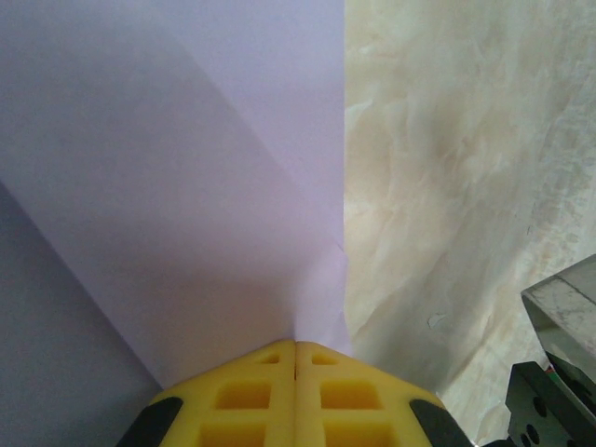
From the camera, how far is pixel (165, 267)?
Looks like 6.6 cm.

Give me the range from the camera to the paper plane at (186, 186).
Around 6.6 cm.

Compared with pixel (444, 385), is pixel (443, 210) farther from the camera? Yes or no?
No

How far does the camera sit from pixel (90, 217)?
It's 5.6 cm away.

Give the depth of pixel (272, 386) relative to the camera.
I'd say 6.9 cm.

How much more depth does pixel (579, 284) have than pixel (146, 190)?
Around 2.7 cm, I think.

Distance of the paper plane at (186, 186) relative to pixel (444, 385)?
Close to 17.3 cm.

